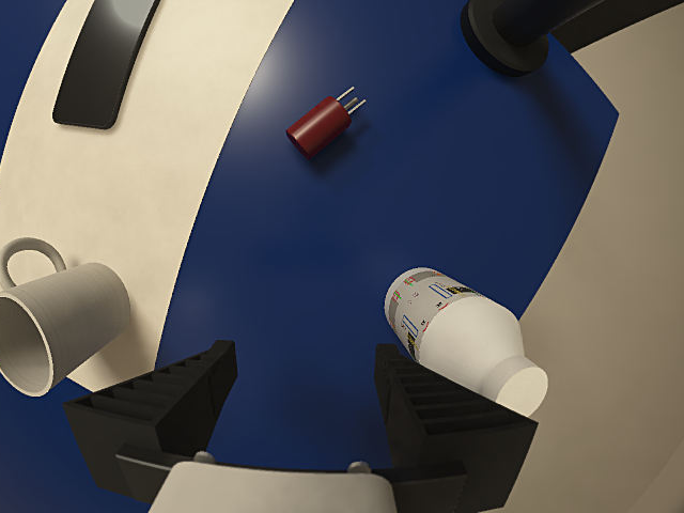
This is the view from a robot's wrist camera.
which is nearer, the spot at pixel (100, 309) or the mug at (60, 315)

the mug at (60, 315)

which is nearer, the bottle at (464, 338) or the spot at pixel (244, 402)

the bottle at (464, 338)

which is nearer, the plug at (322, 124) or the spot at pixel (311, 191)

the plug at (322, 124)

which is nearer, the spot at pixel (558, 452) or the phone at (103, 62)

the phone at (103, 62)

Say the depth of the spot at pixel (322, 153). Report lengths in cm.

25.1 centimeters

How far from the camera would you say the spot at pixel (389, 237) is (cm)?

26.6 centimeters

What's the depth to the spot at pixel (310, 151) (cm)?

21.9 centimeters

